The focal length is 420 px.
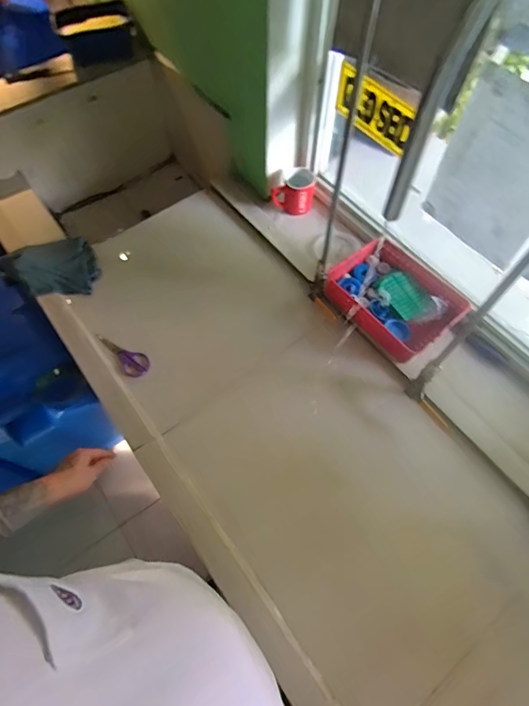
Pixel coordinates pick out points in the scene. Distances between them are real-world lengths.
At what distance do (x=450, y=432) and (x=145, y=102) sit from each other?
3.837 ft

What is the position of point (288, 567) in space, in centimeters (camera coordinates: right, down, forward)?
(4.5, 41.0, 80.0)

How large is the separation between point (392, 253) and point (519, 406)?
0.44m

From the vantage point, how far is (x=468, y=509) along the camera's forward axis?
2.561 feet

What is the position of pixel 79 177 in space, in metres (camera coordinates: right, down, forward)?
(-0.554, -0.526, 1.255)

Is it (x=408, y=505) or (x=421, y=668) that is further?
(x=408, y=505)

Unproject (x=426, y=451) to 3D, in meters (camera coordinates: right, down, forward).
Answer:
(0.321, 0.196, 0.833)

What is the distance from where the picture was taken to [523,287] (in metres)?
0.82

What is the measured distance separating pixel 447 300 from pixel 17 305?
3.408 ft

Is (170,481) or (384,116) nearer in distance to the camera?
(170,481)

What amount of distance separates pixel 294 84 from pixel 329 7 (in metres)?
0.15

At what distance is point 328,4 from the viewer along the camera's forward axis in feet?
2.61

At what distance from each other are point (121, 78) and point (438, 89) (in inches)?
47.14

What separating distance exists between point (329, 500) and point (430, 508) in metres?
0.19

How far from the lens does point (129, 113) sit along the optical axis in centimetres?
118.4

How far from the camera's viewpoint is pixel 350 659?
70.4 centimetres

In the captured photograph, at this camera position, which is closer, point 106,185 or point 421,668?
point 421,668

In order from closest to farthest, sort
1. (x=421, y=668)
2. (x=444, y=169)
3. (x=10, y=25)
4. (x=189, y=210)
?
(x=421, y=668) < (x=444, y=169) < (x=189, y=210) < (x=10, y=25)

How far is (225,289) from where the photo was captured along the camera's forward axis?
38.13 inches

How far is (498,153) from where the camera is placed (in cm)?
69.5

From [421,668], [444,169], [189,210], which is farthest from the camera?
[189,210]

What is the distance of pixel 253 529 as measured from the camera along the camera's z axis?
2.697 ft

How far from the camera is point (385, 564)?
0.78 meters
